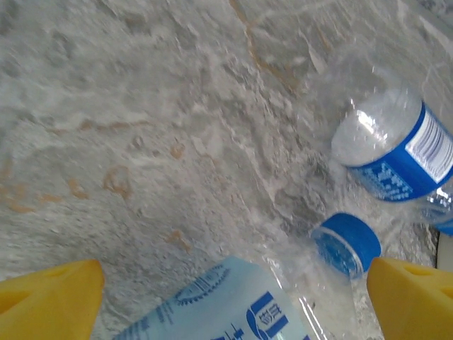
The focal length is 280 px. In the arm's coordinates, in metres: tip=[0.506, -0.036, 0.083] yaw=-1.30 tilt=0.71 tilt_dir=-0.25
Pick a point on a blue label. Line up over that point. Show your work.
Blue label: pixel (415, 168)
Spot straight below the gripper: (189, 252)
Offset right in the picture: about 0.110 m
Offset up in the picture: about 0.045 m
Picture right, in the arm's axes = (cos(yaw), sin(yaw)) = (cos(-1.30), sin(-1.30)) = (0.267, -0.964)
Picture up, in the arm's axes = (-sin(yaw), cos(yaw)) = (0.964, 0.267)
Move = offset right * picture right + offset up * picture up = 0.110 * (0.267, -0.964) + 0.045 * (0.964, 0.267) = (0.073, -0.094) m
Goal = tip + move = (0.506, -0.036) + (0.073, -0.094) = (0.579, -0.130) m
Length of the move = sqrt(0.073^2 + (-0.094)^2) = 0.119 m
Lined up before moving (within 0.02 m)? 0.119 >= 0.02, so no
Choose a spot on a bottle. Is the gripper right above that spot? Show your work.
Bottle: pixel (361, 112)
Spot straight below the gripper: (189, 252)
Offset right in the picture: about 0.085 m
Offset up in the picture: about 0.076 m
Picture right, in the arm's axes = (cos(yaw), sin(yaw)) = (cos(-1.30), sin(-1.30)) = (0.267, -0.964)
Picture up, in the arm's axes = (-sin(yaw), cos(yaw)) = (0.964, 0.267)
Move = offset right * picture right + offset up * picture up = 0.085 * (0.267, -0.964) + 0.076 * (0.964, 0.267) = (0.096, -0.062) m
Goal = tip + move = (0.506, -0.036) + (0.096, -0.062) = (0.602, -0.098) m
Length of the move = sqrt(0.096^2 + (-0.062)^2) = 0.114 m
Lined up (within 0.02 m)? 0.114 >= 0.02, so no
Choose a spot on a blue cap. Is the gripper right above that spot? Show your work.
Blue cap: pixel (348, 244)
Spot straight below the gripper: (189, 252)
Offset right in the picture: about 0.071 m
Offset up in the picture: about 0.005 m
Picture right, in the arm's axes = (cos(yaw), sin(yaw)) = (cos(-1.30), sin(-1.30)) = (0.267, -0.964)
Picture up, in the arm's axes = (-sin(yaw), cos(yaw)) = (0.964, 0.267)
Move = offset right * picture right + offset up * picture up = 0.071 * (0.267, -0.964) + 0.005 * (0.964, 0.267) = (0.024, -0.067) m
Goal = tip + move = (0.506, -0.036) + (0.024, -0.067) = (0.530, -0.103) m
Length of the move = sqrt(0.024^2 + (-0.067)^2) = 0.071 m
Lined up (within 0.02 m)? 0.071 >= 0.02, so no
